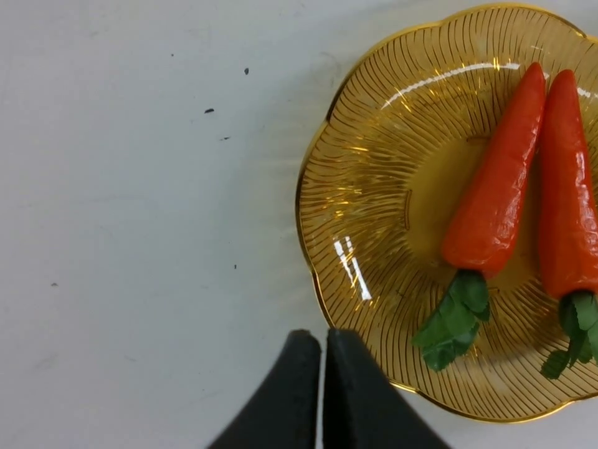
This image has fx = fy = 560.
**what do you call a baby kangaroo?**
A joey

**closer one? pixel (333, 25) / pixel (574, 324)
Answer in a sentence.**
Pixel (574, 324) is the nearer one.

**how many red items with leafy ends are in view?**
Two

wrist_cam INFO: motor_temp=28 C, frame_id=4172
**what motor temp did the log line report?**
The log line reports a motor temp of 28 C.

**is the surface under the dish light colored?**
Yes, it's pale

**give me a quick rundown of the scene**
A shiny amber dish with a ribbed, scalloped rim sits on a pale, slightly marked surface, partly cut off at the right. It holds red carrot-shaped items with green leaves. Dark, blurry gripper fingers reach in from the bottom edge.

